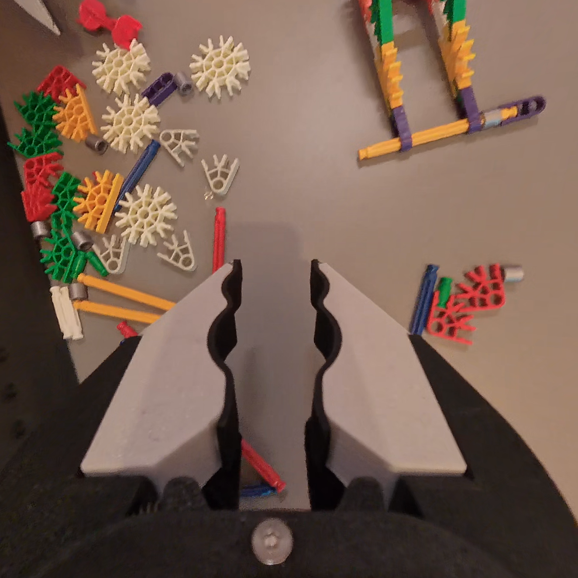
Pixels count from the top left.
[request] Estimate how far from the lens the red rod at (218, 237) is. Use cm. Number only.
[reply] 20.6
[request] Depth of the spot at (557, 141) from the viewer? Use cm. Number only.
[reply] 20.2
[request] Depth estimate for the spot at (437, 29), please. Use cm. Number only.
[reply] 21.7
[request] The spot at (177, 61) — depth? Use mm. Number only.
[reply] 231
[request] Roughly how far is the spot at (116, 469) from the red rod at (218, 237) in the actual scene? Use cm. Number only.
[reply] 15.9
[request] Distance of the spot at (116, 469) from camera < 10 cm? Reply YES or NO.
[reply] YES
